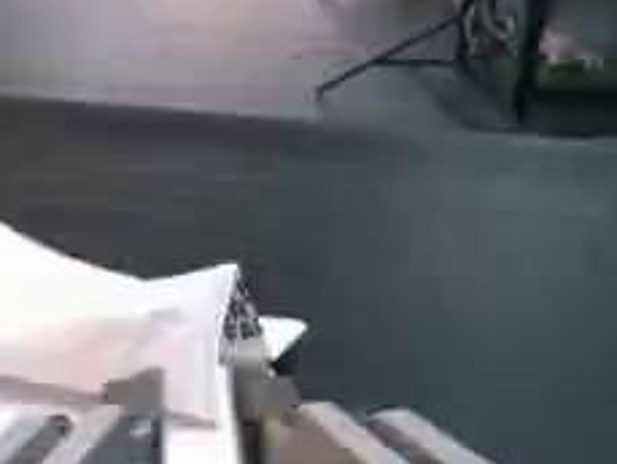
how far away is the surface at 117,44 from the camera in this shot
~278.8 cm
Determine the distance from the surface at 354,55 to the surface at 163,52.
~59.9 cm
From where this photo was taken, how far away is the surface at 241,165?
~46.7 cm
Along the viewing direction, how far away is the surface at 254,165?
~46.8 cm
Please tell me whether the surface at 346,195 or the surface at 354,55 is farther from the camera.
the surface at 354,55
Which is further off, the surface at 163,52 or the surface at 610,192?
the surface at 163,52
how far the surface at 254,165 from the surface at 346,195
~5.4 cm
